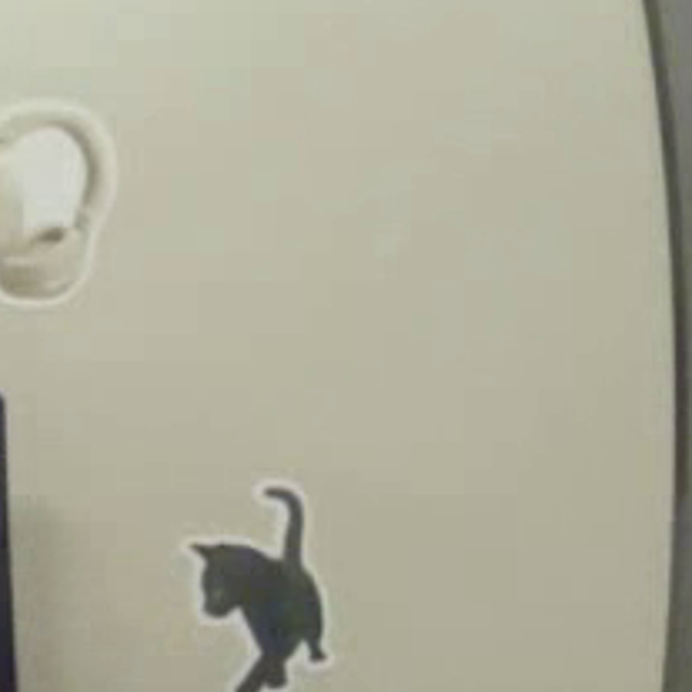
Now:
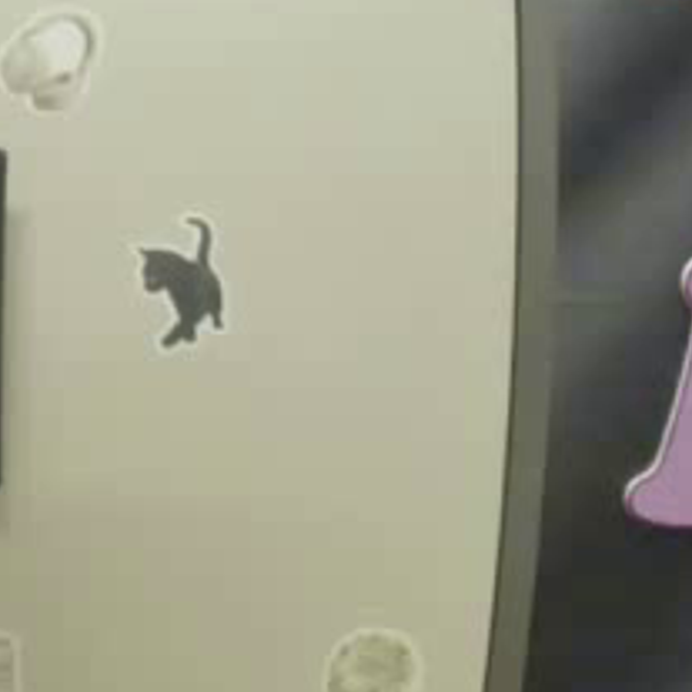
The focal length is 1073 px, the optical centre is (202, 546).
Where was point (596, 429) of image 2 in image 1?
out of view
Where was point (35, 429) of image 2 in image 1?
out of view
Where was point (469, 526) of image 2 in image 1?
out of view
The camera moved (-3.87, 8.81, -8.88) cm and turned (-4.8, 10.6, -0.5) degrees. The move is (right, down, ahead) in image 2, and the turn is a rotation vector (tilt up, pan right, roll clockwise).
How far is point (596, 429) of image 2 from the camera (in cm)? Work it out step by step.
In image 1: out of view, so can't triangulate
Depth: about 94.0 cm
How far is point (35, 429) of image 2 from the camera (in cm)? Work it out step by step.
In image 1: out of view, so can't triangulate
Depth: about 40.9 cm
